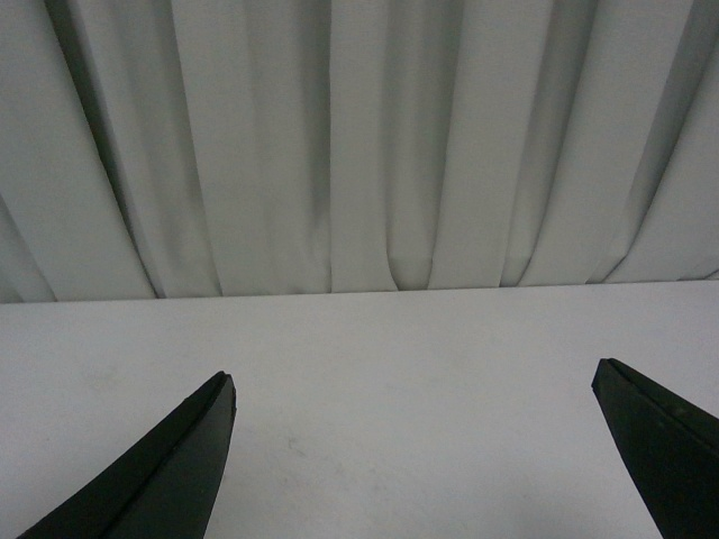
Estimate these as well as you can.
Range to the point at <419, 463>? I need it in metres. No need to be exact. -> Roughly 0.39 metres
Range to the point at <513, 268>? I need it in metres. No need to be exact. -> Roughly 0.60 metres
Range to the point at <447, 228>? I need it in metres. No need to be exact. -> Roughly 0.55 metres
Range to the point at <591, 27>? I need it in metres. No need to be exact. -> Roughly 0.43 metres
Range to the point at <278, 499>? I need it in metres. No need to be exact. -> Roughly 0.36 metres
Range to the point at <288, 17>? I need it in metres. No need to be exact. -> Roughly 0.42 metres
